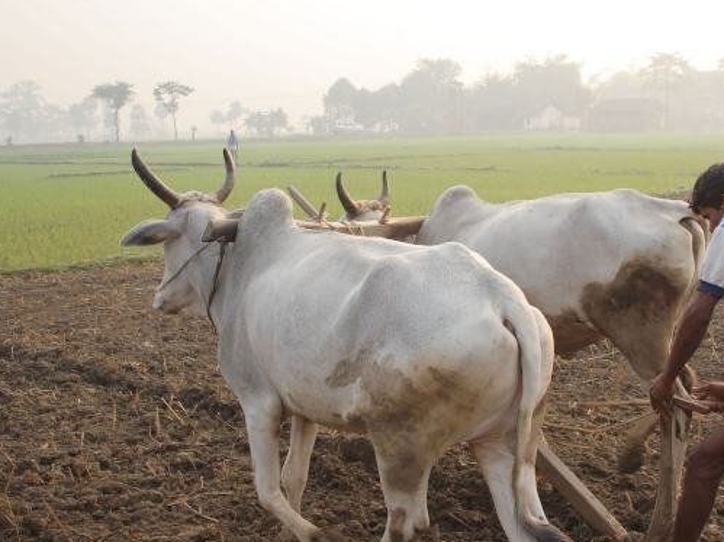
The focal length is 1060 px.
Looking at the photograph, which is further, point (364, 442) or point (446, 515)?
point (364, 442)

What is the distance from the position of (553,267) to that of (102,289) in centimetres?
841

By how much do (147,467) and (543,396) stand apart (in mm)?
3047

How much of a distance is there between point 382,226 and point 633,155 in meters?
46.2

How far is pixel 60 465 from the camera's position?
6512 mm

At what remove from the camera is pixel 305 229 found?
18.4 feet

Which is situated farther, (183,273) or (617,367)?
(617,367)

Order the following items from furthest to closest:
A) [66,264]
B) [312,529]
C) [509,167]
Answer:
[509,167]
[66,264]
[312,529]

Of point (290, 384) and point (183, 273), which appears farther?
point (183, 273)

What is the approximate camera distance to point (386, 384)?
4.17 metres

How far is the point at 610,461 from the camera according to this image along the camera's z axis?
6303mm

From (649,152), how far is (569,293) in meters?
50.1

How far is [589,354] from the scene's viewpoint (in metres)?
9.23

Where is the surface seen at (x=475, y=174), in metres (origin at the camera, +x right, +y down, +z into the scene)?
(3.89, -3.31, 36.61)

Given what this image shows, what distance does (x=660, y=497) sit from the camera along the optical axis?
5.19 metres

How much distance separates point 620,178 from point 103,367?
27.4 metres

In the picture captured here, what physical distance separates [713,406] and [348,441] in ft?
8.65

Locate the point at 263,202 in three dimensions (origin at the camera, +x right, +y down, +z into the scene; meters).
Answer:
(-0.51, -0.36, 5.58)

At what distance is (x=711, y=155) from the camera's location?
163ft

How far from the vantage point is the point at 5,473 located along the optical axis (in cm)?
642

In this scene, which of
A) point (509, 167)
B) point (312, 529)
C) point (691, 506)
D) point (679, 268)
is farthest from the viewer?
point (509, 167)

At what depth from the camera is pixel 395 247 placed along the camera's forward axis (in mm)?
4896

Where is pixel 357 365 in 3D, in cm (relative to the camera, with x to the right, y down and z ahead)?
(-2, 39, 431)
